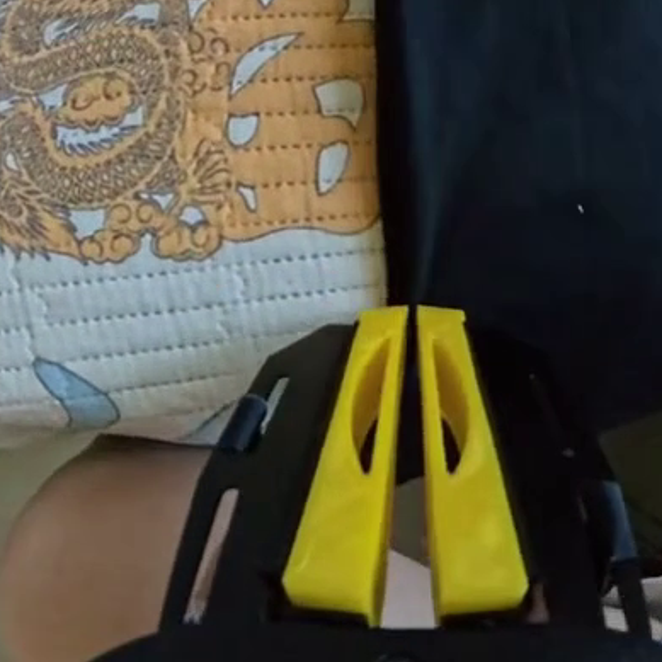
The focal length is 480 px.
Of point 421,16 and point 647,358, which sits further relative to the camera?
point 647,358

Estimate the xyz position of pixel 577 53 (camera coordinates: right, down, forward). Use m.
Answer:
(0.109, -0.127, 0.174)

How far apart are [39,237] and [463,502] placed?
0.555ft

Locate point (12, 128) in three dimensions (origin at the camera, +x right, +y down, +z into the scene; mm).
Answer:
(-130, -76, 159)

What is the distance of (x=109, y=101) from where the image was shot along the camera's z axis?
6.38 inches

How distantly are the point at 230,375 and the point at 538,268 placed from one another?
0.452 feet

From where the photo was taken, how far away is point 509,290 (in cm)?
19.6

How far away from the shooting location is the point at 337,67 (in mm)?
168

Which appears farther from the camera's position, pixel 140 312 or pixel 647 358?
pixel 647 358

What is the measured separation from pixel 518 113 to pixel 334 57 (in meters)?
0.081

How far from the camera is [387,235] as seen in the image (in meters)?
0.182

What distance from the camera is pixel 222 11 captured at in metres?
0.162

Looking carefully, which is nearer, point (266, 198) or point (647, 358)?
point (266, 198)

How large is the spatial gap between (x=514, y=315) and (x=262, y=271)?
110 mm

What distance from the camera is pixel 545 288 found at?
7.81 inches

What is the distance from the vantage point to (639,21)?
0.171 m

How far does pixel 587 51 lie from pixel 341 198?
0.137 metres

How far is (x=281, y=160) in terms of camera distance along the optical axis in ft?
0.560

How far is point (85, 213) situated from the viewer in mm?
163

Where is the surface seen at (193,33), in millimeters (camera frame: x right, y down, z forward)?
(-58, -113, 162)

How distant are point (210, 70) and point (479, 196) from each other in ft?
0.390
